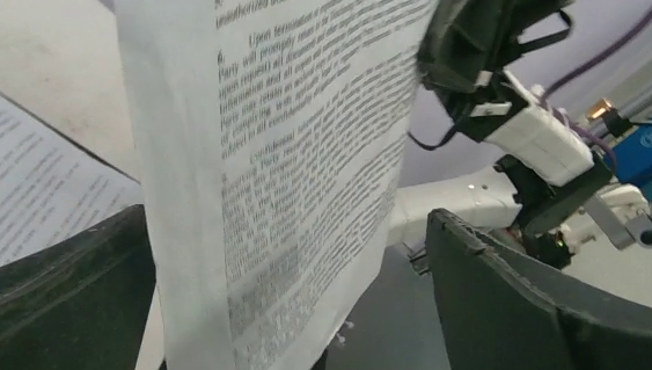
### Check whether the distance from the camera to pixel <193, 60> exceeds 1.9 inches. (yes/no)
yes

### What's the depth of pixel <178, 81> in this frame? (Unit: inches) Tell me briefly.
The camera is 3.7 inches from pixel <178, 81>.

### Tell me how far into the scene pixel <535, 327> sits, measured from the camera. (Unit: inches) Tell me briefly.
The camera is 3.2 inches from pixel <535, 327>.

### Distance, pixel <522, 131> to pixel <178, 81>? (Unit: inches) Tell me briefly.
Roughly 17.6 inches.

